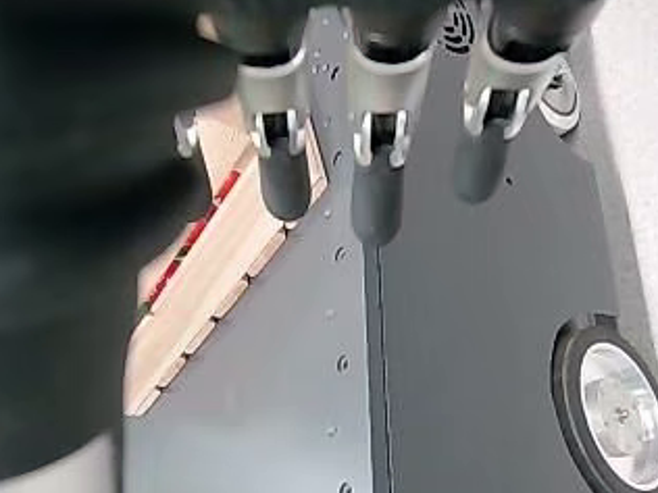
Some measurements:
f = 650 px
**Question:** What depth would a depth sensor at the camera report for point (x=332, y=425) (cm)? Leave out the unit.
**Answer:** 40

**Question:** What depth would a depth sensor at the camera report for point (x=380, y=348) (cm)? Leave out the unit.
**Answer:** 41

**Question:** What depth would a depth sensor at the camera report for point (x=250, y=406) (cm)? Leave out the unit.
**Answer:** 48

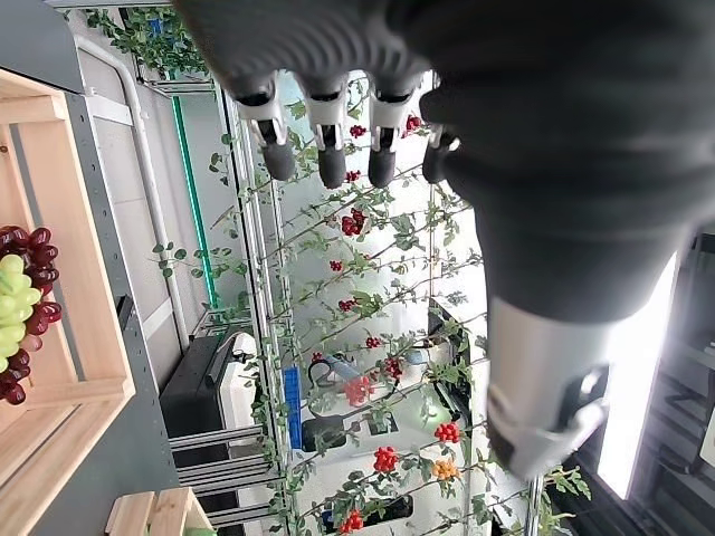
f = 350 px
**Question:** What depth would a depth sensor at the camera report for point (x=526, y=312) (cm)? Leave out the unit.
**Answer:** 7

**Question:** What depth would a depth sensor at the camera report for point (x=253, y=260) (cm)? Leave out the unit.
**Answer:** 87

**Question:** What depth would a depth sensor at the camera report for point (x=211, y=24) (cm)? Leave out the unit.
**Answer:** 7

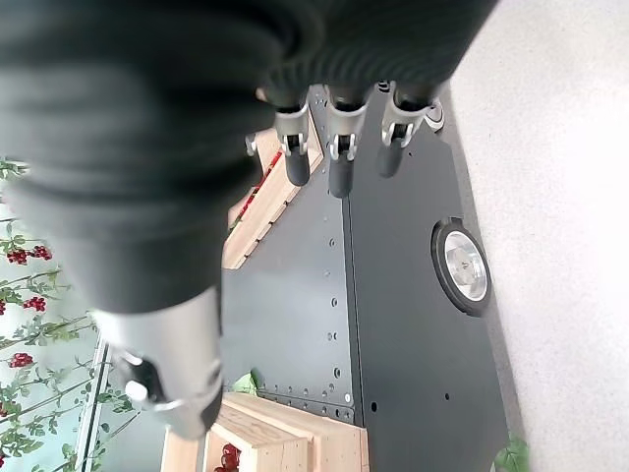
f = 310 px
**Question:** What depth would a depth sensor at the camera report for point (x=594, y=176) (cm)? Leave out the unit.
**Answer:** 61

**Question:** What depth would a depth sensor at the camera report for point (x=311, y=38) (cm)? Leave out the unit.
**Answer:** 6

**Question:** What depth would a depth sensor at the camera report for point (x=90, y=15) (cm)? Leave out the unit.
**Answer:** 4

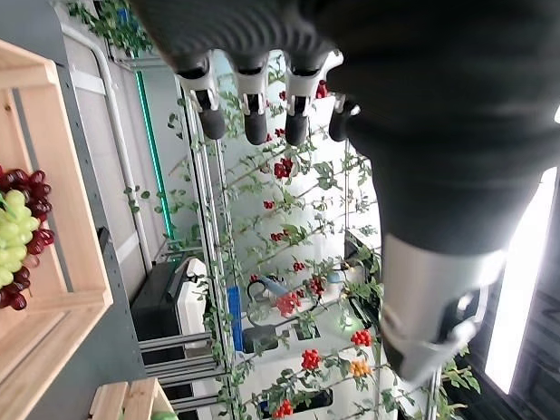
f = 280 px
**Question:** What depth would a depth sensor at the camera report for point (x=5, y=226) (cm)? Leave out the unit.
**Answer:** 34

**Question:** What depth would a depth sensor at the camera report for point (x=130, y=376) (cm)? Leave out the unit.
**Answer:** 72

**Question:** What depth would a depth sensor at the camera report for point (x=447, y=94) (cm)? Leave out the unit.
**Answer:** 5

